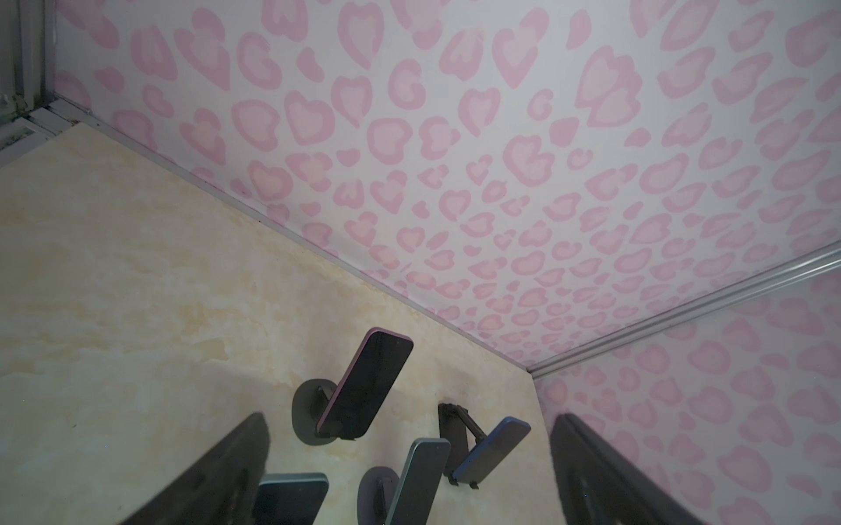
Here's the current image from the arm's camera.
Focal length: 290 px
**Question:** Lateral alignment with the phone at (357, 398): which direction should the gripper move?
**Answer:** Left.

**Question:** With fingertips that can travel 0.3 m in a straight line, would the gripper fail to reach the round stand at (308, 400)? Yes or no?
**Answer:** Yes.

